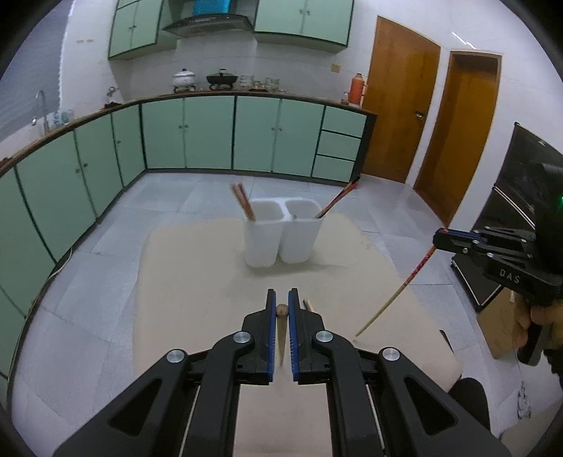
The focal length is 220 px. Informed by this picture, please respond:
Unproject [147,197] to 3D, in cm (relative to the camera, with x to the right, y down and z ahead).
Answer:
(-110.6, -34.5, 152.5)

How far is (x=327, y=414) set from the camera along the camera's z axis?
0.236 metres

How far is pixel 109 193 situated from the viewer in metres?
1.304

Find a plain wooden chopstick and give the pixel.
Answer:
(282,330)

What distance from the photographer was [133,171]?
1.623 metres

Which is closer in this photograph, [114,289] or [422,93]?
[114,289]

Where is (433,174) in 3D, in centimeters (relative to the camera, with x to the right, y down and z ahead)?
(198.7, -83.8, 220.5)

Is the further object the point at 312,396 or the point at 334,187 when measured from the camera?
the point at 334,187

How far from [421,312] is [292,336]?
1.507 ft

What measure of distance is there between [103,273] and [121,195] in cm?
93.7

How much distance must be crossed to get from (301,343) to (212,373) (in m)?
0.037

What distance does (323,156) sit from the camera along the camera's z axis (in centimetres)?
182.8

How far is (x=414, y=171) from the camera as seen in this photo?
7.652 feet

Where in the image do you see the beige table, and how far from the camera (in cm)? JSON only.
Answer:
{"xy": [197, 267], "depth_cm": 42.4}

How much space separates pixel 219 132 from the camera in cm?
166.7

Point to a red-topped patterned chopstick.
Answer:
(419, 267)

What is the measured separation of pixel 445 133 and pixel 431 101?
0.440m

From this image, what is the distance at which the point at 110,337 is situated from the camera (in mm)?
666

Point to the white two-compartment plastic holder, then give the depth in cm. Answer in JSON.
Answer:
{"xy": [282, 232], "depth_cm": 40.1}

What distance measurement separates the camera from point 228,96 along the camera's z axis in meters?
1.464
